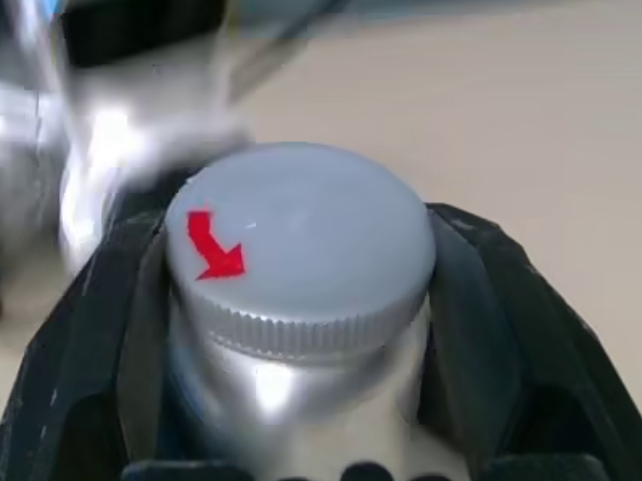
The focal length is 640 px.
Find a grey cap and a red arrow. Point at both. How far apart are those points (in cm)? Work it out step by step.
Grey cap: at (300, 245), depth ≈ 11.2 cm
Red arrow: at (221, 264), depth ≈ 10.9 cm
Difference in the image plane ≈ 1.4 cm
Depth difference = 11.2 - 10.9 = 0.3 cm
Distance = √(difference in the image plane² + depth difference²) = √(1.4² + 0.3²) = 1.4 cm
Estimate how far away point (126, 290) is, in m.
0.094
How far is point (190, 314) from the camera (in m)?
0.110
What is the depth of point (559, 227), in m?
0.381
